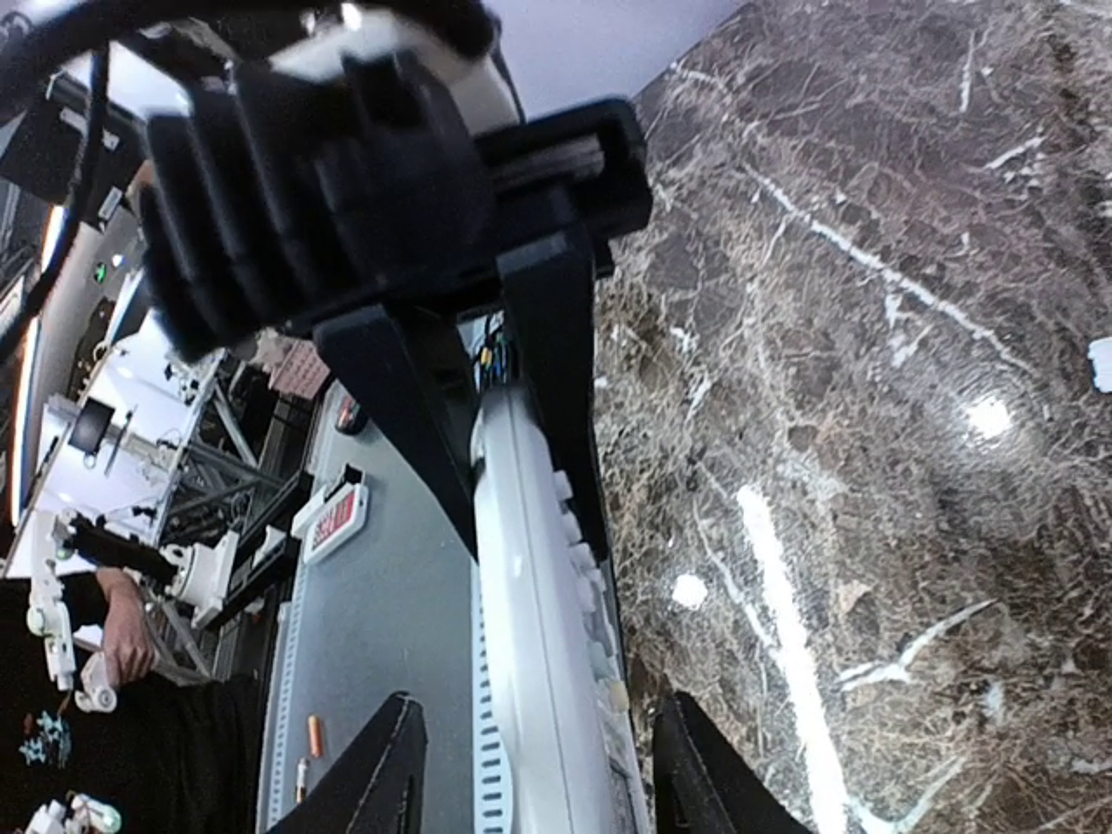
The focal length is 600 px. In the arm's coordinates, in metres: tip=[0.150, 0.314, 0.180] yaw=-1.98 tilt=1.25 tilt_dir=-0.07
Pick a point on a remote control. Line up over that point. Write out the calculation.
Remote control: pixel (530, 591)
Spot straight below the gripper: (857, 737)
Gap right in the image: about 0.003 m
Gap up in the image: about 0.022 m
Image right, in the arm's axes = (cos(yaw), sin(yaw)) = (cos(-1.98), sin(-1.98)) = (-0.398, -0.917)
Image up, in the arm's axes = (-sin(yaw), cos(yaw)) = (0.917, -0.398)
Move = gap right * image right + gap up * image up = 0.003 * (-0.398, -0.917) + 0.022 * (0.917, -0.398) = (0.019, -0.012) m
Goal = tip + move = (0.150, 0.314) + (0.019, -0.012) = (0.169, 0.302) m
Length of the move = sqrt(0.019^2 + (-0.012)^2) = 0.022 m
Lined up before the move (within 0.02 m)? 0.022 >= 0.02, so no
